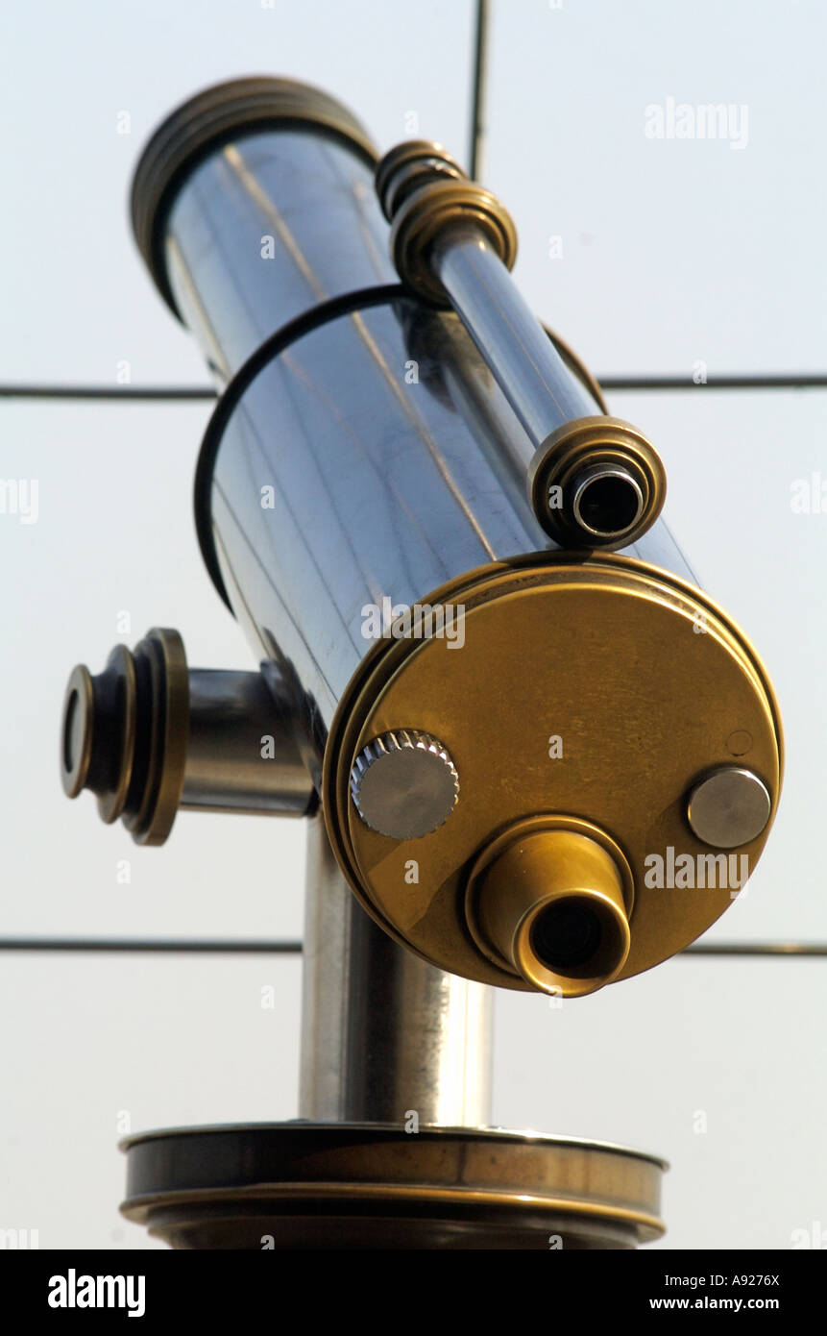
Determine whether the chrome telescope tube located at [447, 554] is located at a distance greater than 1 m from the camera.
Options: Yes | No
No
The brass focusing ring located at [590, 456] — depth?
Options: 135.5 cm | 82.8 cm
82.8 cm
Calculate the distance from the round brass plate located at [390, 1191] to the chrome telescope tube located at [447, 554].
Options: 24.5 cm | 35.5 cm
24.5 cm
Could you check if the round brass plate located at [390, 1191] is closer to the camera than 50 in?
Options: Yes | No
Yes
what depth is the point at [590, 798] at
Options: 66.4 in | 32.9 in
32.9 in
